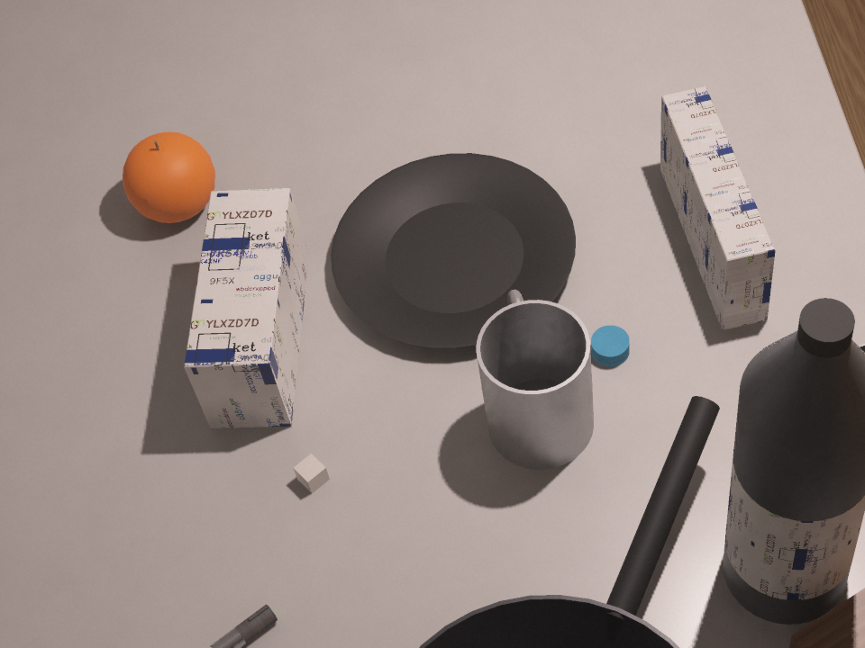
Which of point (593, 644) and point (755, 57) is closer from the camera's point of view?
point (593, 644)

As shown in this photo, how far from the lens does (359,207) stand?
1331 millimetres

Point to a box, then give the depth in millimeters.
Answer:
[715,209], 1190 millimeters

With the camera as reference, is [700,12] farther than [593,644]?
Yes

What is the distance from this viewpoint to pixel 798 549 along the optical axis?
3.267 feet

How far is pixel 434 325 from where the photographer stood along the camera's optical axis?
4.128ft

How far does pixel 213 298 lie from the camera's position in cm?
119.8

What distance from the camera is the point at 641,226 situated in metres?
1.307

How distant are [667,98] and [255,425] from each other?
42.5 cm

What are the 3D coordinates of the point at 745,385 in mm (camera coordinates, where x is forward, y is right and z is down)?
(928, 187, 37)

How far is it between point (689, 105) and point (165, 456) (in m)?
0.506

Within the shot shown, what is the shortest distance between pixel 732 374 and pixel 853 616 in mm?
237

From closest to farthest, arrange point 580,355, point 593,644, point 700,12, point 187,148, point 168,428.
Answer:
1. point 593,644
2. point 580,355
3. point 168,428
4. point 187,148
5. point 700,12

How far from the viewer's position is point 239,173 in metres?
1.391

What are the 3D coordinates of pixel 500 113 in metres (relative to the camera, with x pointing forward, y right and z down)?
(1.397, 0.061, -0.190)

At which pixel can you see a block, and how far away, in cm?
(311,473), 118.2 cm

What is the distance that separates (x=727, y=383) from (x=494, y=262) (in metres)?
0.222

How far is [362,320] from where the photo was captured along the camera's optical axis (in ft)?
4.132

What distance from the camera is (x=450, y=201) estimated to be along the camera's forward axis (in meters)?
1.339
